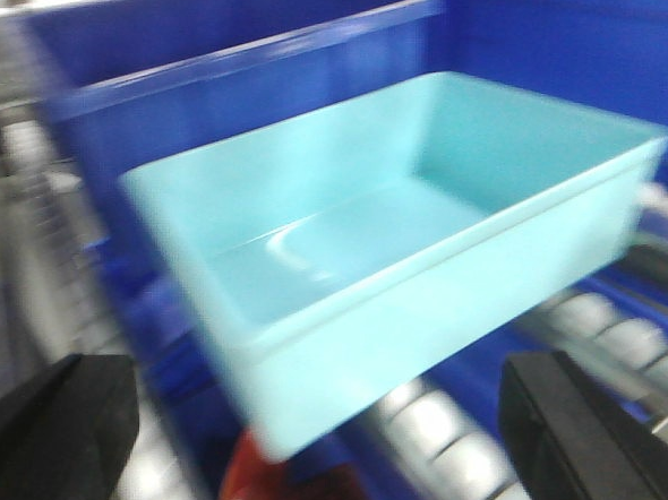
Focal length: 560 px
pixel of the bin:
393,241
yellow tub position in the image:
Yellow tub not found.
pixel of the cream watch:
No cream watch visible.
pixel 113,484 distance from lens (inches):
4.1
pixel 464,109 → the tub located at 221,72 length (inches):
8.8
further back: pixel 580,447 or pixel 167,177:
pixel 167,177
